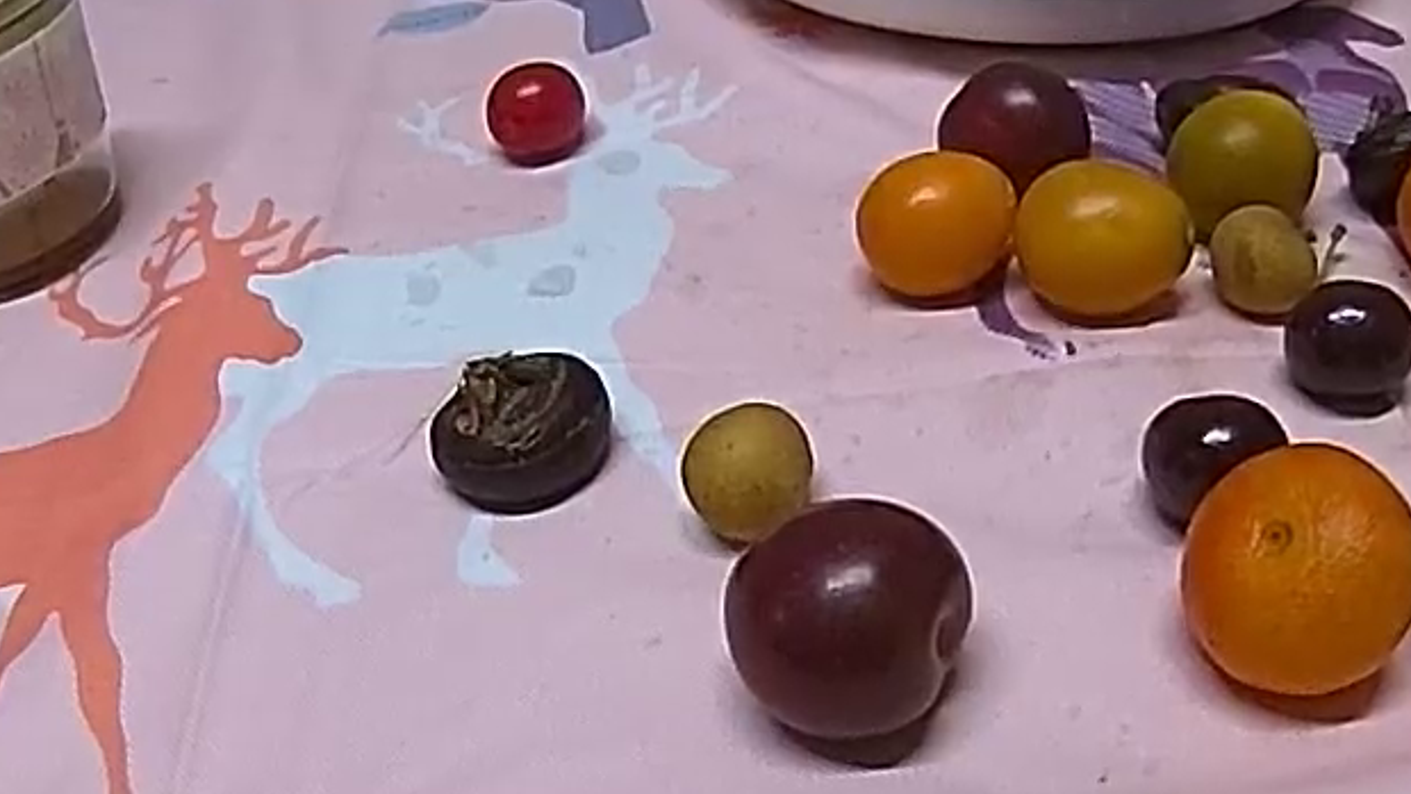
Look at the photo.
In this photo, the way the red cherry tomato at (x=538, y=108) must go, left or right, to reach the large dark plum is right.
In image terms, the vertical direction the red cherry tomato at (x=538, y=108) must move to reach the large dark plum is down.
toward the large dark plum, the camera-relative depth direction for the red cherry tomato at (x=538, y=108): closer
